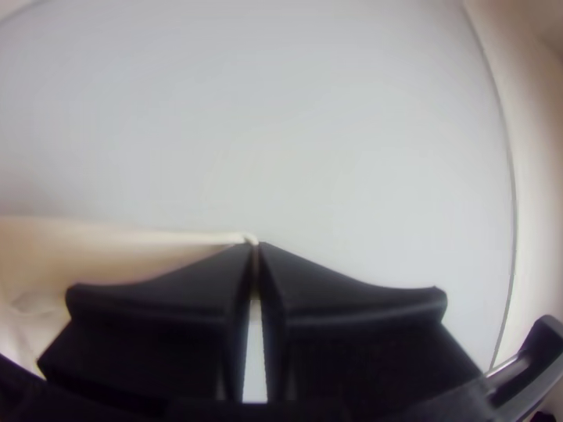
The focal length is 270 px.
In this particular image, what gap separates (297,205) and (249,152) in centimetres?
4.3

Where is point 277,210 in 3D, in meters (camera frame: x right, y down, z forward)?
(-0.002, 0.000, 0.164)

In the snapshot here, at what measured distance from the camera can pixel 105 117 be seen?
0.450 ft

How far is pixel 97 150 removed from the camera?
5.48 inches

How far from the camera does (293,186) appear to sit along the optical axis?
16.3 cm

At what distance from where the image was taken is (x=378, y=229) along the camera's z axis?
178 millimetres

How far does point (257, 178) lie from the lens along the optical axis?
0.159 metres

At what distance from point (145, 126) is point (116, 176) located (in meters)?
0.037

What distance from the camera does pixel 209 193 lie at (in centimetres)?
15.5

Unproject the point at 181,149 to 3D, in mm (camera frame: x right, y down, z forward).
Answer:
(-60, -36, 149)

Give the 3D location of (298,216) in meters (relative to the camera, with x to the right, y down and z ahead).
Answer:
(0.010, 0.004, 0.166)

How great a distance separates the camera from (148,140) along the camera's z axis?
0.145m

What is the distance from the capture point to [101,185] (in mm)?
143

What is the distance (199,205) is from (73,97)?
0.119m

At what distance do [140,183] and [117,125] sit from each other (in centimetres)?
4.1

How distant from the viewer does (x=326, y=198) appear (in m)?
0.168

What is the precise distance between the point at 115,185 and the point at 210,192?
0.205 ft

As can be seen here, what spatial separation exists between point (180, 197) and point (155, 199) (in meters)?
0.016
